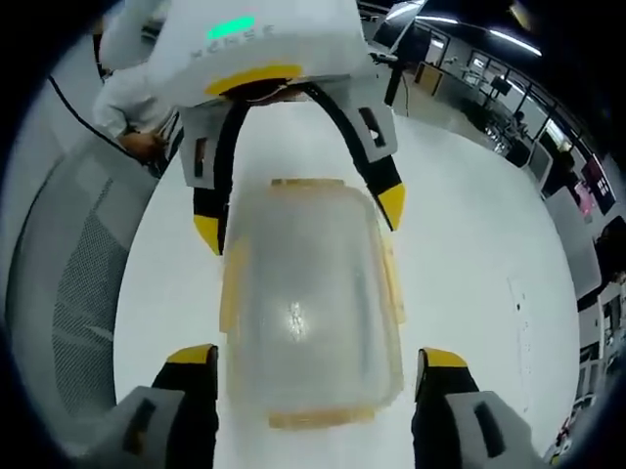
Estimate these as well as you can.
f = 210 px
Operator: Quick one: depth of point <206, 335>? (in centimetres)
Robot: 16.9 cm
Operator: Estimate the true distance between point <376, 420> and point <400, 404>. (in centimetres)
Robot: 3.0 cm
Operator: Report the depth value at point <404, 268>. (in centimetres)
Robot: 22.0 cm
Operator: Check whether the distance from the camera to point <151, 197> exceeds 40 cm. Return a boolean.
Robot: False
